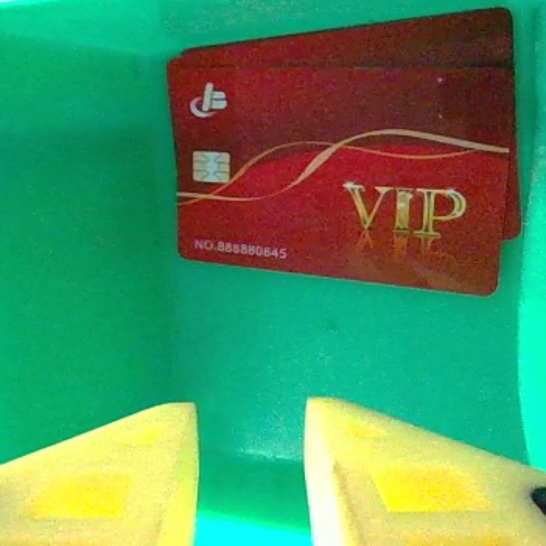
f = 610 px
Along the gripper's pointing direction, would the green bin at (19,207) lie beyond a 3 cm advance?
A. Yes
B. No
A
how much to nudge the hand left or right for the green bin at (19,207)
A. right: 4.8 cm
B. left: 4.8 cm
B
